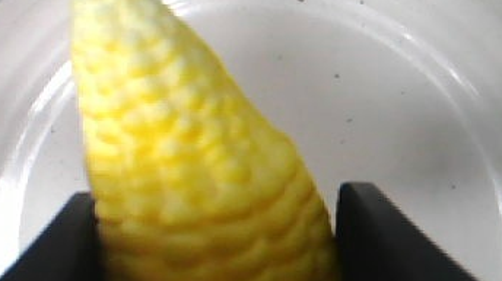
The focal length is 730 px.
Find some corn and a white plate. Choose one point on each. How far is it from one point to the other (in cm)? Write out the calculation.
Corn: pixel (216, 232), depth ≈ 10.1 cm
White plate: pixel (418, 72), depth ≈ 19.4 cm
Offset in the image plane ≈ 5.7 cm
Depth offset = 19.4 - 10.1 = 9.3 cm
Distance = √(offset in the image plane² + depth offset²) = √(5.7² + 9.3²) = 10.9 cm
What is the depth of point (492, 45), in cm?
18.5
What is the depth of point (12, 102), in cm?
19.9
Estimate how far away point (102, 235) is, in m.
0.105
